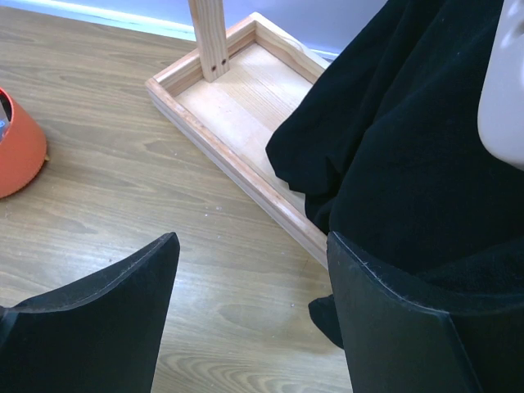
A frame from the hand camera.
side-to-side offset of the round orange tub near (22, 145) from fingertips
Answer in millimetres.
=> Left: 315 mm
Which side would I find the black garment near (381, 147) on relative to my fingers, left or right?
=> Right
Robot self-check: advance 130 mm in gripper direction; still short of the round orange tub? Write 1 for yes and 0 for no.
=> 1
Along the approach axis, how far is the black garment near (381, 147) ahead of the jaws (millimetres)?
=> 76 mm
